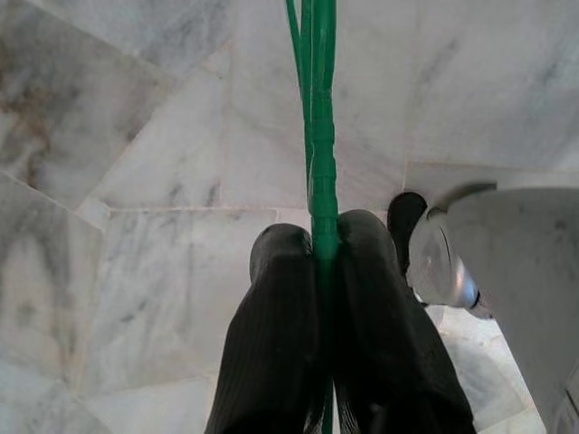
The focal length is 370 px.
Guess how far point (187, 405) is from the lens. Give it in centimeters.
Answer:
71 cm
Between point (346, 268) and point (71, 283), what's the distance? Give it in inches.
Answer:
31 in
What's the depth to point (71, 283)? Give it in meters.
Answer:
0.71 m
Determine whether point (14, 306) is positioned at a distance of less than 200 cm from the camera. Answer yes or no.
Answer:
Yes
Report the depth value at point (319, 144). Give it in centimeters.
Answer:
9 cm
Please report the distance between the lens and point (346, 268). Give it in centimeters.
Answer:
7 cm
